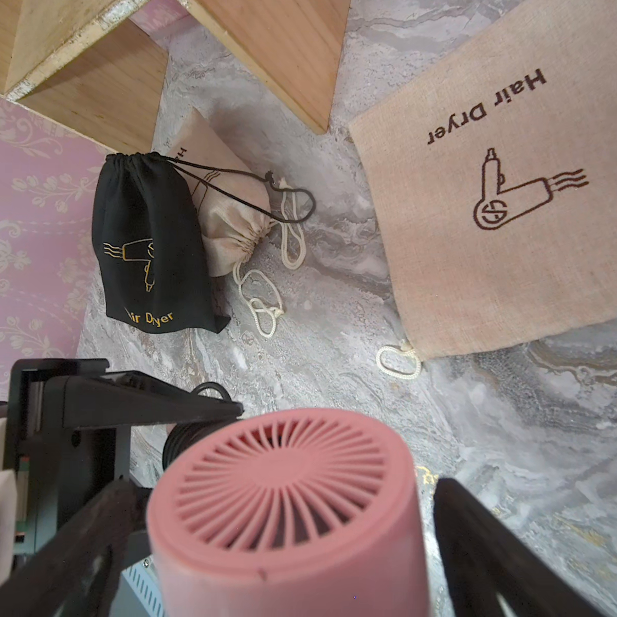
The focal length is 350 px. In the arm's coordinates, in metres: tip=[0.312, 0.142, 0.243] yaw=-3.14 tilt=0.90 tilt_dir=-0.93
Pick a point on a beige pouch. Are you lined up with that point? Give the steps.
Beige pouch: at (566, 202)
Going straight down, the gripper lands at: (453, 425)
Offset right in the image ~ 0.089 m
Offset up in the image ~ 0.151 m
Image right, in the arm's axes = (cos(yaw), sin(yaw)) = (cos(-3.14), sin(-3.14)) = (-1.000, -0.002)
Image up, in the arm's axes = (-sin(yaw), cos(yaw)) = (0.002, -1.000)
Move = offset right * image right + offset up * image up = 0.089 * (-1.000, -0.002) + 0.151 * (0.002, -1.000) = (-0.089, -0.151) m
Target = tip + move = (0.312, 0.142) + (-0.089, -0.151) = (0.223, -0.009) m
Length of the move = sqrt((-0.089)**2 + (-0.151)**2) = 0.175 m
Lined up (within 0.02 m)? 0.175 >= 0.02, so no
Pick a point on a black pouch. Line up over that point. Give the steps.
Black pouch: at (148, 245)
Going straight down, the gripper lands at: (453, 425)
Offset right in the image ~ -0.305 m
Offset up in the image ~ 0.180 m
Image right, in the arm's axes = (cos(yaw), sin(yaw)) = (cos(-3.14), sin(-3.14)) = (-1.000, -0.002)
Image up, in the arm's axes = (-sin(yaw), cos(yaw)) = (0.002, -1.000)
Move = offset right * image right + offset up * image up = -0.305 * (-1.000, -0.002) + 0.180 * (0.002, -1.000) = (0.305, -0.179) m
Target = tip + move = (0.312, 0.142) + (0.305, -0.179) = (0.617, -0.037) m
Length of the move = sqrt(0.305**2 + (-0.179)**2) = 0.354 m
Lined up before moving (within 0.02 m)? 0.354 >= 0.02, so no
